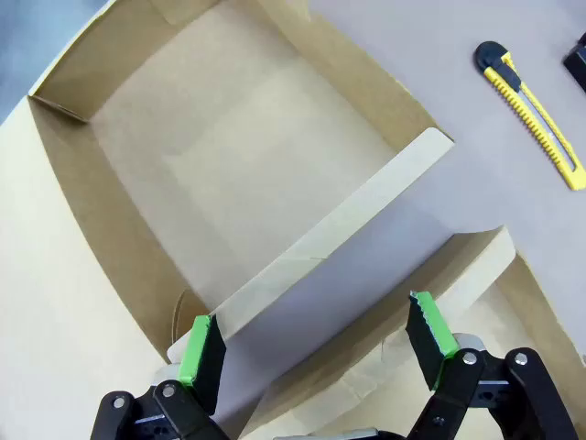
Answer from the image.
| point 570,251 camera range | 211 mm |
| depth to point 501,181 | 225 mm |
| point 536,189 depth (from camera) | 220 mm |
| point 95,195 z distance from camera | 210 mm |
